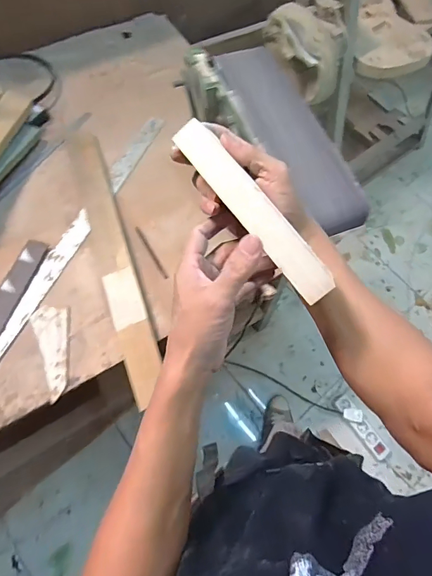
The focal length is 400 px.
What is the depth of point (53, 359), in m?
0.719
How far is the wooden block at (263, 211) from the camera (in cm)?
34.1
